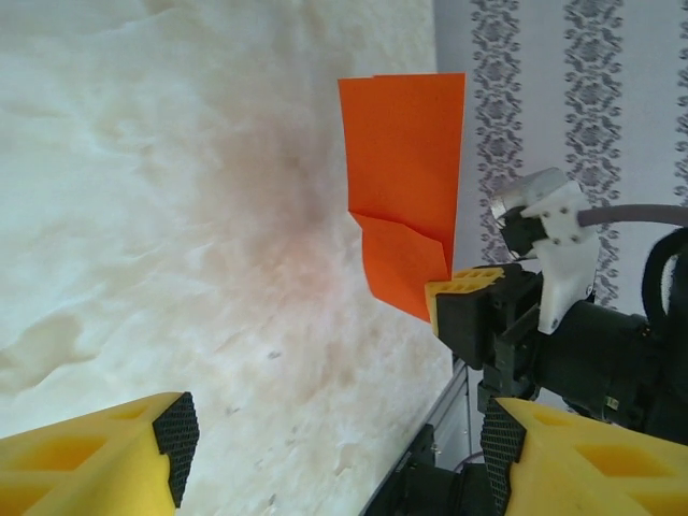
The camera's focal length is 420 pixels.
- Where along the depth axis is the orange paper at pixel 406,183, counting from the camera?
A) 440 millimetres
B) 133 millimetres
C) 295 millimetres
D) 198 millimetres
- C)
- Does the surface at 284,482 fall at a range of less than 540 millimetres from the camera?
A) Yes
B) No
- A)
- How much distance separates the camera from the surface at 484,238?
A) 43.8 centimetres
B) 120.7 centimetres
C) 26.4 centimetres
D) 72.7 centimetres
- D)
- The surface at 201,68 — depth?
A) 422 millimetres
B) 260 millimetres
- B)
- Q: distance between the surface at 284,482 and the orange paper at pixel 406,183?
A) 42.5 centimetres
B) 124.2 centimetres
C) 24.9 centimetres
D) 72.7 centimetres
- C)
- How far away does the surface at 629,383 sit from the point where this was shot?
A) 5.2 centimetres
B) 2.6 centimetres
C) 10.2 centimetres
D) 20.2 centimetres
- D)
